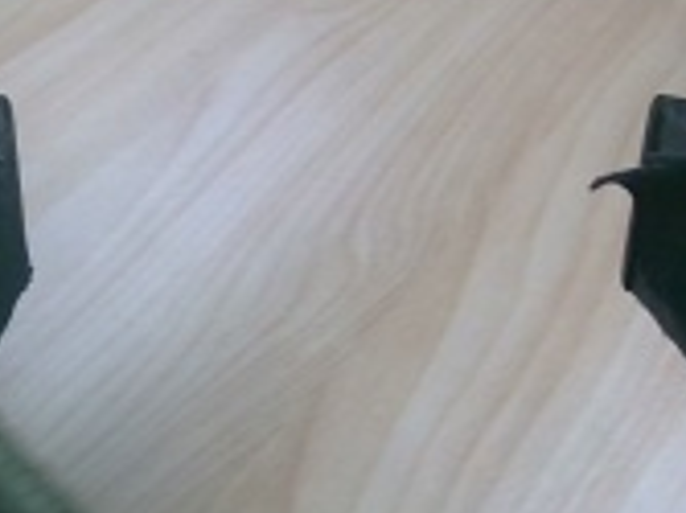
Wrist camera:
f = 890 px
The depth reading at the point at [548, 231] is 298 millimeters.
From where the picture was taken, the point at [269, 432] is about 255 millimeters away.
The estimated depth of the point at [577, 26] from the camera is 338 millimeters.
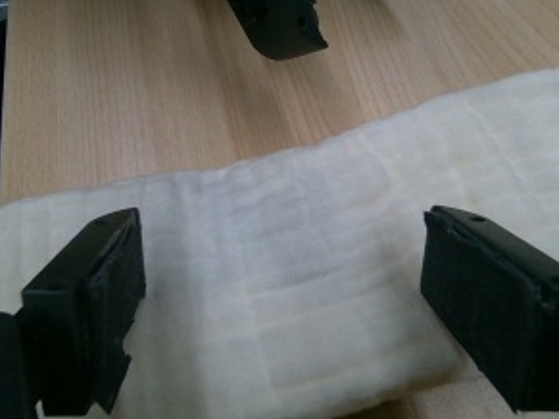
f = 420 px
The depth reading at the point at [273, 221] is 118 millimeters.
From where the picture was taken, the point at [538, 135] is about 129 millimeters away.
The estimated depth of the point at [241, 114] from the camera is 146 millimeters.
